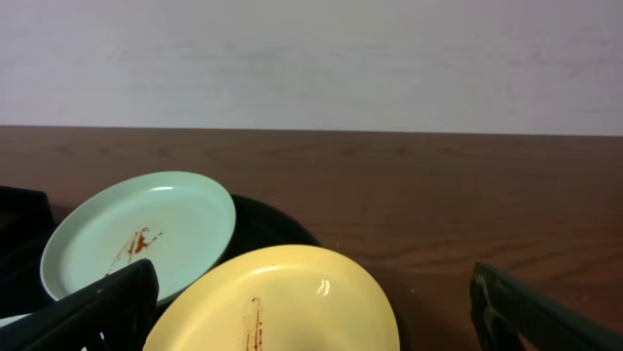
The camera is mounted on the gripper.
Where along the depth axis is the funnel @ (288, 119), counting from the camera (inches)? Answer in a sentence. There isn't a funnel in this view.
Does this frame include the yellow plate? Return a boolean. true
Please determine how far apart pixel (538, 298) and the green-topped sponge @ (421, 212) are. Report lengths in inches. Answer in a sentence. I'd need a view that shows the green-topped sponge, and this one doesn't.
